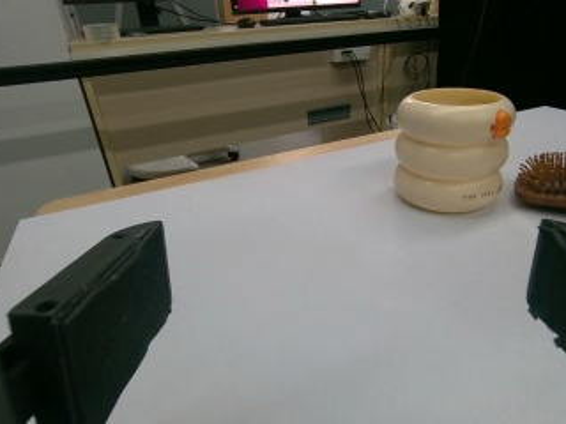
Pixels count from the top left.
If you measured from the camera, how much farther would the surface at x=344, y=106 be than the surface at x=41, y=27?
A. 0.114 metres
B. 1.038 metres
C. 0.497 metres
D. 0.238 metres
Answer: C.
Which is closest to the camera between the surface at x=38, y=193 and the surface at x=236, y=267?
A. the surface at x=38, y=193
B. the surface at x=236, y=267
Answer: B.
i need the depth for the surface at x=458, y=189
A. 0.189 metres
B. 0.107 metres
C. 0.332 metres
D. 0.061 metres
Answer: C.
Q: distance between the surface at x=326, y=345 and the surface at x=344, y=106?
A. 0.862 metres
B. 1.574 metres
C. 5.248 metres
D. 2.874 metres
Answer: B.
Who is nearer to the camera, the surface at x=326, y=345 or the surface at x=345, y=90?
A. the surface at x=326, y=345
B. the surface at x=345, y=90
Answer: A.
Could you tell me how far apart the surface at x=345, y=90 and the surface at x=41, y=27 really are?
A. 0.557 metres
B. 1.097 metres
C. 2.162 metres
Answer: B.
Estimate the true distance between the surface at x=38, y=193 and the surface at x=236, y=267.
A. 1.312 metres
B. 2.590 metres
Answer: A.
